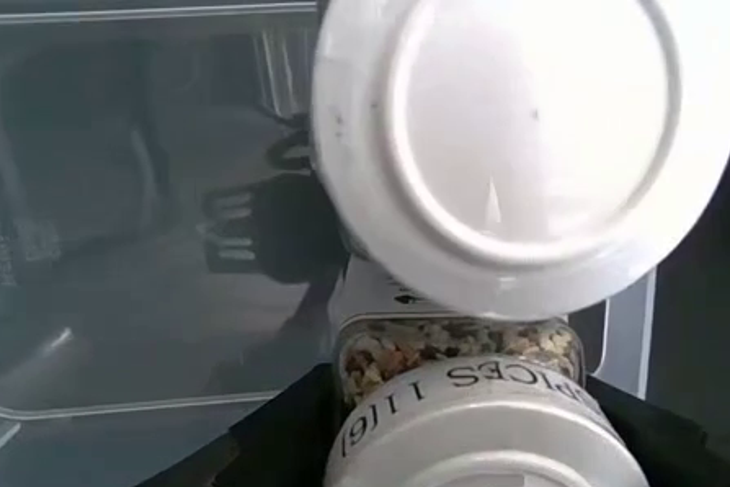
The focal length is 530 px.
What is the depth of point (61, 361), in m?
0.181
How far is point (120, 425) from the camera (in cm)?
18.8
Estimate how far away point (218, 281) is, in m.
0.178
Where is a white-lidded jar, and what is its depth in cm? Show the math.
Location: (525, 120)
Opposite edges: (319, 159), (725, 159)
Span in the image = 725 - 319 = 406 px
True span ≈ 4.6 cm
Distance = focal length × true span / span in the image = 530 × 4.6 / 406 = 6.0 cm
